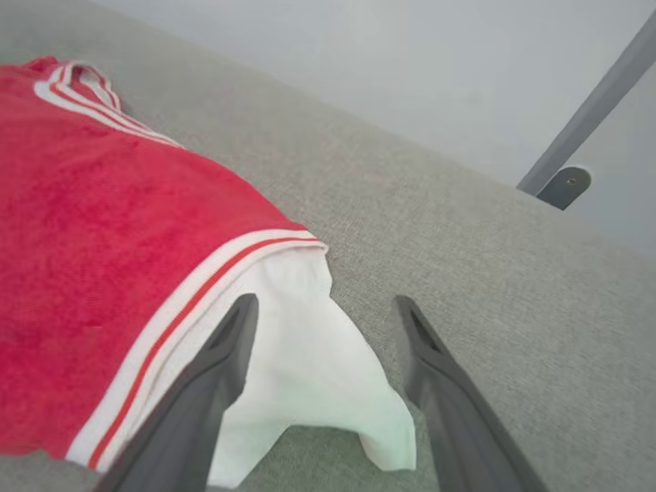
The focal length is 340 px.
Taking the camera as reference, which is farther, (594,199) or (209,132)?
(594,199)

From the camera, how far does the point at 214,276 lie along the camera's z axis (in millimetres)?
155

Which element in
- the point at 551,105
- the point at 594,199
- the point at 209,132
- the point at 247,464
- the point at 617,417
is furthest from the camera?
the point at 594,199

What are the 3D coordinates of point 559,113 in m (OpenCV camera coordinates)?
(0.255, -0.146, 0.372)

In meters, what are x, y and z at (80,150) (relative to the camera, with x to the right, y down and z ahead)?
(-0.139, -0.054, 0.182)

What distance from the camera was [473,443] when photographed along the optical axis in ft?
0.21

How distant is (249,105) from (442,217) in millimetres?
189

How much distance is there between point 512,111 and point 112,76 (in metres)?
0.41

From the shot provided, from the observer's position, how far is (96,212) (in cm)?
16.8

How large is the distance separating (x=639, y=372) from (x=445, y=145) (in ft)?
1.06

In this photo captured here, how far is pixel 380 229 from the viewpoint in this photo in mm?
241

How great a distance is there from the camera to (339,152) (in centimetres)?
28.0

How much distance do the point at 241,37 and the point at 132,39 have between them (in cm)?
17.3

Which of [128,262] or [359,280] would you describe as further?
[359,280]

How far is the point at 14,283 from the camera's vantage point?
0.471 feet

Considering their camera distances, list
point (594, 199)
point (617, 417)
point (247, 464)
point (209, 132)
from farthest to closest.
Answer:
point (594, 199), point (209, 132), point (617, 417), point (247, 464)

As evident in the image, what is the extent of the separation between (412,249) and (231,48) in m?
0.42

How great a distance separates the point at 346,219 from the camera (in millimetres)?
239

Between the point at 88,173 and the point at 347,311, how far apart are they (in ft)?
0.53

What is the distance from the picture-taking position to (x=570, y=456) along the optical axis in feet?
0.61

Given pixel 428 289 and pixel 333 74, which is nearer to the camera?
pixel 428 289

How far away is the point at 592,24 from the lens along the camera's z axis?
0.981ft

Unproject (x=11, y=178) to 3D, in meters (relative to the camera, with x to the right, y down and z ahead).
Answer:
(-0.164, -0.035, 0.165)
